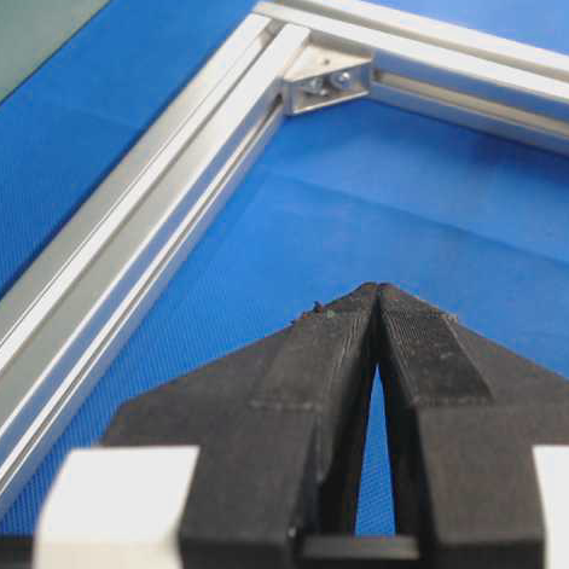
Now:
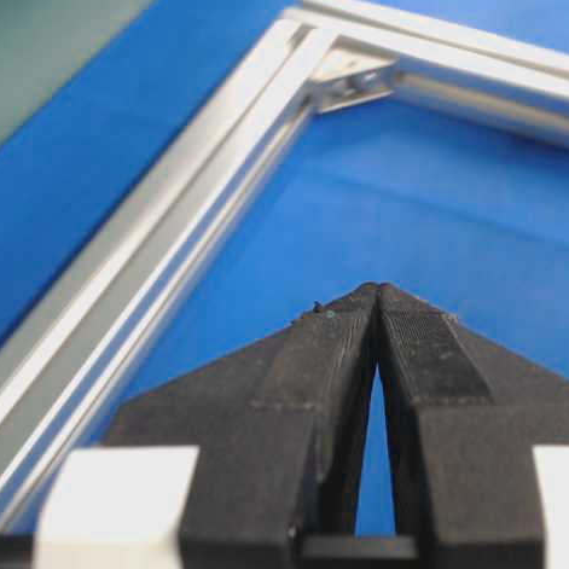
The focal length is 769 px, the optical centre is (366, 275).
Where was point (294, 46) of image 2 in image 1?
[264, 43]
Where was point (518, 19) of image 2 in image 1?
[504, 16]
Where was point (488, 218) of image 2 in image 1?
[470, 226]
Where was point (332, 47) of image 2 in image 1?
[305, 44]
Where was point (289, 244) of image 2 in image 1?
[256, 255]
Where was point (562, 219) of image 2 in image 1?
[548, 227]
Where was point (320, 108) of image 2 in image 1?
[292, 109]
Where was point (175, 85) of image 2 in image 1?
[139, 84]
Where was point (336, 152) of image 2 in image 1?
[309, 156]
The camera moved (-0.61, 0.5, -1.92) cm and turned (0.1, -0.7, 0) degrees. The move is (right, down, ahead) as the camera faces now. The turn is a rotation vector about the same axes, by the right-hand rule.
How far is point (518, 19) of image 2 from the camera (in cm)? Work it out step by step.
Match in image 1: (504, 16)
Lens distortion: small
Without the rotation = (504, 16) rotated by (-0.1, 0.7, 0) degrees = (514, 17)
Disparity in x = 514 - 518 = -4 px, too small to triangulate
Depth ~ 39.4 cm
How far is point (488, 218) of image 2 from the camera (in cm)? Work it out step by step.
Match in image 1: (470, 226)
Lens distortion: small
Without the rotation = (470, 226) rotated by (-0.1, 0.7, 0) degrees = (480, 227)
Disparity in y = 227 - 218 = 9 px, too small to triangulate
Depth ~ 30.7 cm
